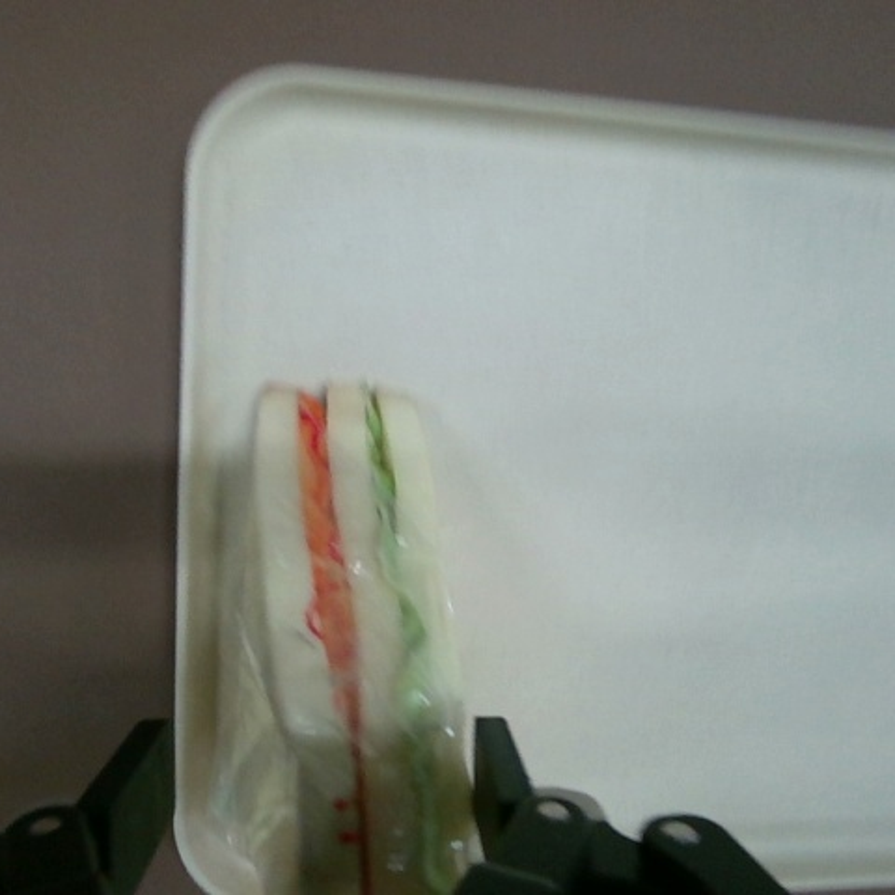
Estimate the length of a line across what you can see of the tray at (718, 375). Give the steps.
True size ~ 23.8 cm
Opposite edges: (592, 793), (610, 102)
Apparent size = sqrt((610 - 592)**2 + (793 - 102)**2) = 691 px
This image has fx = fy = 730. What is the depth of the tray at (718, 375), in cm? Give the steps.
Depth = focal length * true size / apparent size = 730 * 23.8 / 691 = 25.1 cm
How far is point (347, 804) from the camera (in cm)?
15.2
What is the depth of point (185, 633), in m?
0.23
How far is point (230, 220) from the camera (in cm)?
22.5
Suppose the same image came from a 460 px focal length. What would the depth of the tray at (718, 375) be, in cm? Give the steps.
Depth = focal length * true size / apparent size = 460 * 23.8 / 691 = 15.8 cm
